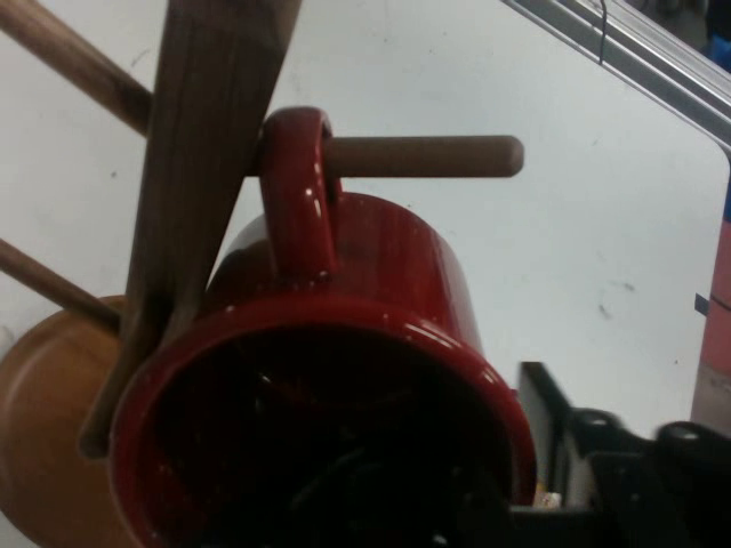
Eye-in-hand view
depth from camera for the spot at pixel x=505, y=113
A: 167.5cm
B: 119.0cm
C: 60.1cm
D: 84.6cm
C
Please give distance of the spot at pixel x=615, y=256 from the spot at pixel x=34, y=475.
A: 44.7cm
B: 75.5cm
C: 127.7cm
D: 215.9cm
A
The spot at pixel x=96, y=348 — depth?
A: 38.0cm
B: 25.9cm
A
